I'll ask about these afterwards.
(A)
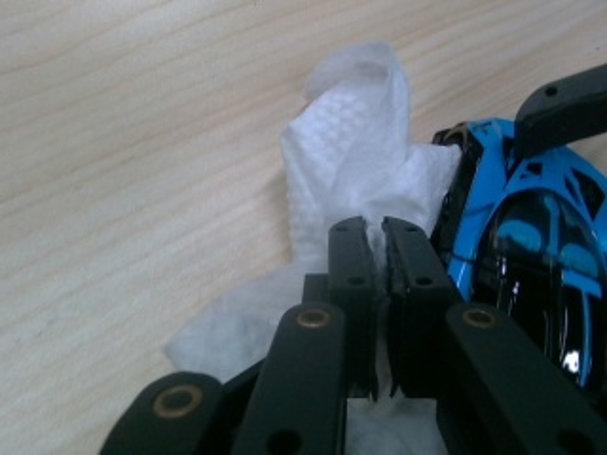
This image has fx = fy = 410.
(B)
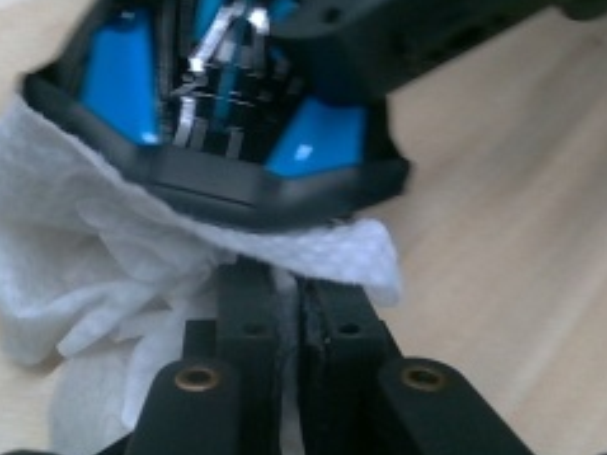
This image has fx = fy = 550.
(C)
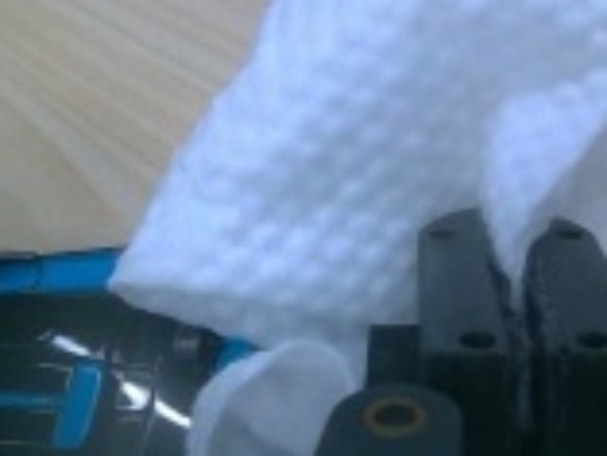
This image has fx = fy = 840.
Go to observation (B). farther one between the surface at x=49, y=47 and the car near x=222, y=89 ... The surface at x=49, y=47
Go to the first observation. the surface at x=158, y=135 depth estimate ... 0.12 m
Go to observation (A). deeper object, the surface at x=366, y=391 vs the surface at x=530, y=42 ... The surface at x=530, y=42
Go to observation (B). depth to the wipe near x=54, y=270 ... 0.09 m
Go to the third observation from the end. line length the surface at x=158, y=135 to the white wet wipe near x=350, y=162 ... 0.06 m
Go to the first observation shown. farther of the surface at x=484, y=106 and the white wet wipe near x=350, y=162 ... The surface at x=484, y=106
